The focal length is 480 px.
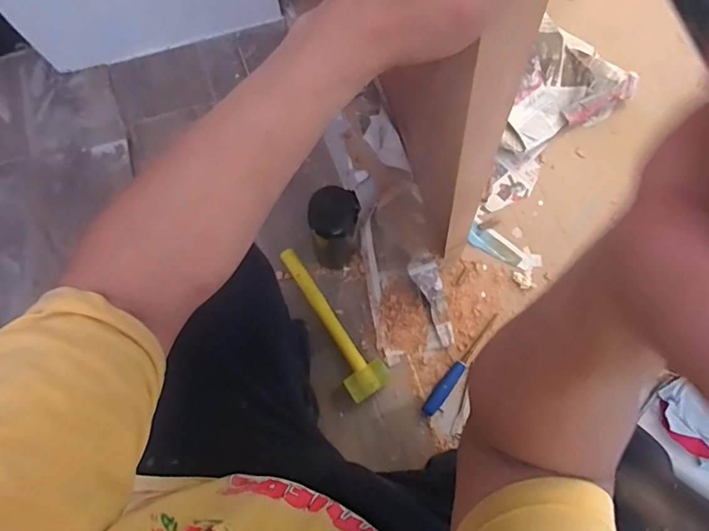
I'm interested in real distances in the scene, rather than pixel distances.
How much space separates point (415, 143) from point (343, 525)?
72.1 centimetres

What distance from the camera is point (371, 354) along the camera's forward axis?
0.91 m

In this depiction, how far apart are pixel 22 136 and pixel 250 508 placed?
3.362 ft

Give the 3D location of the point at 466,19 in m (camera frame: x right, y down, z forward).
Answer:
(0.052, -0.115, 0.224)

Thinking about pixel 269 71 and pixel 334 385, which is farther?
pixel 334 385

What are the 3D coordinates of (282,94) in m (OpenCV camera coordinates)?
(-0.040, -0.095, 0.266)

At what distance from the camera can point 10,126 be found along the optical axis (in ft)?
3.38

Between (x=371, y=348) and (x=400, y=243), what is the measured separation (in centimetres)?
21.8

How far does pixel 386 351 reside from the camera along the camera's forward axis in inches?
35.88

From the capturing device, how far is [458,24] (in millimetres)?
226

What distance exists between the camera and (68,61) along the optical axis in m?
1.04

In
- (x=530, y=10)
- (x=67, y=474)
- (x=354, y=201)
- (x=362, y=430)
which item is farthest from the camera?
(x=362, y=430)

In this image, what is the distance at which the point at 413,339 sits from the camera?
92.0cm

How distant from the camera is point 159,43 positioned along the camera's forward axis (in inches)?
41.15

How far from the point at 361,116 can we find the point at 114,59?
56.8 cm

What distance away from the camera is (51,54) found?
1.03 meters

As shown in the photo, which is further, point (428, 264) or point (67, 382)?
point (428, 264)

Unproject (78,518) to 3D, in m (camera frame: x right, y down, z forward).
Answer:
(-0.141, 0.129, 0.244)

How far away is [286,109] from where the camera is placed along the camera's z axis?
0.27 m

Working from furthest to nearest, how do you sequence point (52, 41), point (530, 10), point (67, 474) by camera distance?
point (52, 41), point (530, 10), point (67, 474)

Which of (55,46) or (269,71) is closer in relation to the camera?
(269,71)

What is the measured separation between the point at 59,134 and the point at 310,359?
727 mm

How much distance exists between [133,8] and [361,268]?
710 mm
